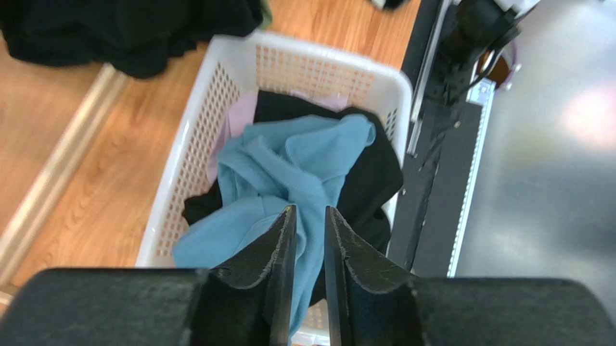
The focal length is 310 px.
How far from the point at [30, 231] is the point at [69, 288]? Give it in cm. Approximately 51.8 centimetres.
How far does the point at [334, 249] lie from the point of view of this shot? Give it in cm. 9.2 centimetres.
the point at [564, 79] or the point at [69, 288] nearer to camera The point at [69, 288] is in front.
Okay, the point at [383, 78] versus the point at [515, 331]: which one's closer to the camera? Closer: the point at [515, 331]
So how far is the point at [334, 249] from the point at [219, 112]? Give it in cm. It's about 37.8 centimetres.
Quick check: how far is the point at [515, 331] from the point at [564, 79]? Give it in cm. roughly 72.0 centimetres
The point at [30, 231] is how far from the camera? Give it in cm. Around 41.0 centimetres.
